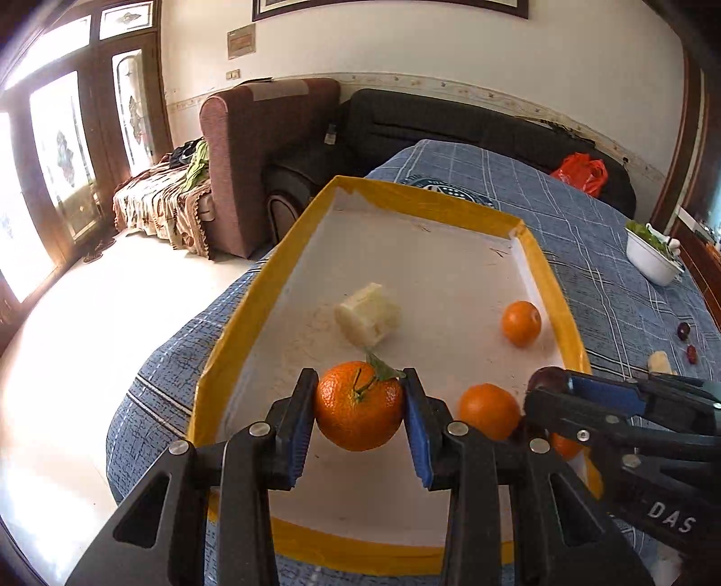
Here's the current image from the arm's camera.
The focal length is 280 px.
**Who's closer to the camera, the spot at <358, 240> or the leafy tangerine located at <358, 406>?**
the leafy tangerine located at <358, 406>

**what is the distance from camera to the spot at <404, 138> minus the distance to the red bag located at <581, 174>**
22.3 inches

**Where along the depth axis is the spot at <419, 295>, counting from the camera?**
9.1 inches

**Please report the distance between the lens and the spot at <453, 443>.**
2.9 inches

